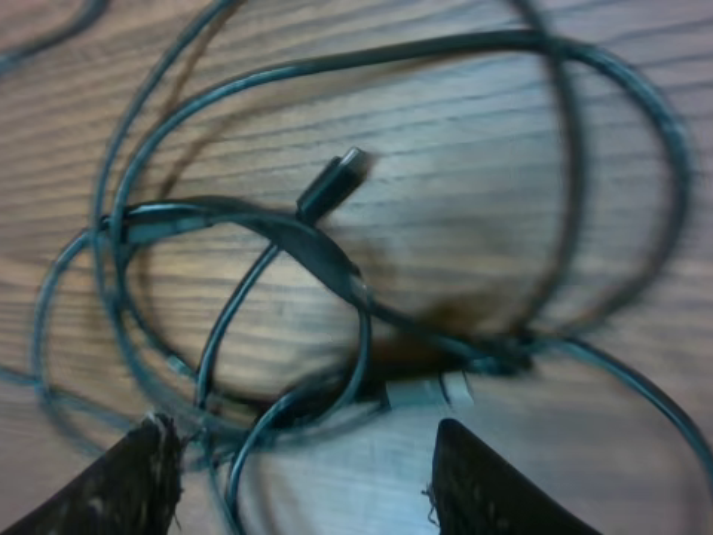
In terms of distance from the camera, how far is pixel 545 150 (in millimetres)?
167

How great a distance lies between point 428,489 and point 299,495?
5.4cm

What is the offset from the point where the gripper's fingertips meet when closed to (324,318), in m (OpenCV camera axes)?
(-0.004, -0.014, 0.094)

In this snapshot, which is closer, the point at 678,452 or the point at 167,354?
the point at 678,452

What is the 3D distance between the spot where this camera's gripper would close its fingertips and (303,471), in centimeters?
11.6

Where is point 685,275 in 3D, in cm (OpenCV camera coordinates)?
(10.6, 0.3, 16.5)

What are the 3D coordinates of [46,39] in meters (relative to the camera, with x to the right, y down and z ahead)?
(-0.133, -0.098, 0.194)

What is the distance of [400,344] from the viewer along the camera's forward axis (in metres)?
0.18

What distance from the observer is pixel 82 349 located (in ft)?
0.69

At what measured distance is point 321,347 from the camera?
190 mm

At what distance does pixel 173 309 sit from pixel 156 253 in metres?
0.03

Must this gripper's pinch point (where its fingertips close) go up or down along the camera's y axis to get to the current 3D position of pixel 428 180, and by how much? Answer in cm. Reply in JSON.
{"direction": "up", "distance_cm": 6.5}

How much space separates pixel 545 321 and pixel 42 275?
0.21 m

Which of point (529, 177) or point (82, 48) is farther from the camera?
point (82, 48)

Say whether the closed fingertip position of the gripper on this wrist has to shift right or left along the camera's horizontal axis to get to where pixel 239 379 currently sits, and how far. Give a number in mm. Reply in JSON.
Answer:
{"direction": "left", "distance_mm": 40}

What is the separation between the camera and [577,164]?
166 mm

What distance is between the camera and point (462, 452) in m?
0.08

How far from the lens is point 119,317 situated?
0.20m

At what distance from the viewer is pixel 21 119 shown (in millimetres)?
201

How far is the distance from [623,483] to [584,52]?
14.8cm

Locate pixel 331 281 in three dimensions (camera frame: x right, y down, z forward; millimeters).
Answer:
(-10, 5, 186)

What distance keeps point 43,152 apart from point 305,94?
0.401ft

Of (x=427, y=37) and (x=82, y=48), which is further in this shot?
(x=82, y=48)

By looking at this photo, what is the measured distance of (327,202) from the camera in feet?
0.59

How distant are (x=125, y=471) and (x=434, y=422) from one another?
138 mm
